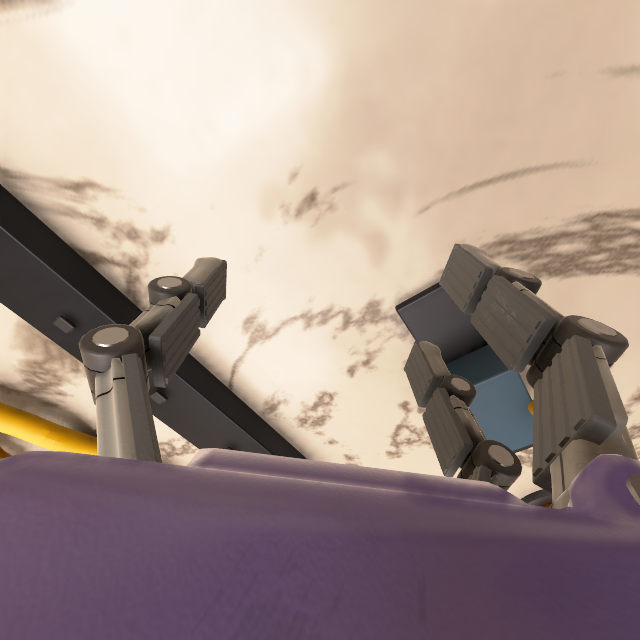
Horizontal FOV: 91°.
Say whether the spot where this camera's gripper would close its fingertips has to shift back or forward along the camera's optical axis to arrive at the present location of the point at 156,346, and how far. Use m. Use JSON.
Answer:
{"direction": "back", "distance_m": 0.054}

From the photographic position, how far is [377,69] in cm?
17.2

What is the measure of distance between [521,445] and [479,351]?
91mm

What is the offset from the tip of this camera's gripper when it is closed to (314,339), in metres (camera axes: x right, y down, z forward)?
(-0.009, 0.022, 0.118)

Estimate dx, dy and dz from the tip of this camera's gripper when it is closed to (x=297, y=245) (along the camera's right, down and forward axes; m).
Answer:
(-0.020, -0.047, 0.077)

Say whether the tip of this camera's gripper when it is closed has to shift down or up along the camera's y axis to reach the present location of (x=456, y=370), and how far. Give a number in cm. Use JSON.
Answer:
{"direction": "down", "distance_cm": 4.5}

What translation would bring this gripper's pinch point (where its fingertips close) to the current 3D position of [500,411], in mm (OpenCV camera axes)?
(134, 76, 95)

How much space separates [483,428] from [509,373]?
0.188ft

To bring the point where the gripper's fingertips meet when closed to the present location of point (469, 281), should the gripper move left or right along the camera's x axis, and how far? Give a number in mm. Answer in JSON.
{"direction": "right", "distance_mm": 55}

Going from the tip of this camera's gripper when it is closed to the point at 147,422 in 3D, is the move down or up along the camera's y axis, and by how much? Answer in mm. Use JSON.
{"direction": "down", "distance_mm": 27}

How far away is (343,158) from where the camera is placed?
0.195 m

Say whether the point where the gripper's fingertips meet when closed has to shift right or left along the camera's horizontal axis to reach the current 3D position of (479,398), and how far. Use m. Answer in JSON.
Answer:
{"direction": "right", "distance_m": 0.115}

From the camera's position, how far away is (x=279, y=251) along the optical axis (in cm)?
22.6

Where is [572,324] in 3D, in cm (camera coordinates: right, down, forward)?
(6.6, 0.1, 8.3)

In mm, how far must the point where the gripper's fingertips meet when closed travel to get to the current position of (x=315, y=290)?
96

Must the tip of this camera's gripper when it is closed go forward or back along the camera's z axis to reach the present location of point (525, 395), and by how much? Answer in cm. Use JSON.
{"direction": "forward", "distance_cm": 8.6}

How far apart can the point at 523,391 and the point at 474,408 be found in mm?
36

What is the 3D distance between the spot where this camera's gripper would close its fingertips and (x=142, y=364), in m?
0.081

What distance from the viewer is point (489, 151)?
19.1 centimetres

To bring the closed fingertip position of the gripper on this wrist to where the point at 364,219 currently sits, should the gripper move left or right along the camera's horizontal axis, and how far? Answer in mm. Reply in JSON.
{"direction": "right", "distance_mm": 26}
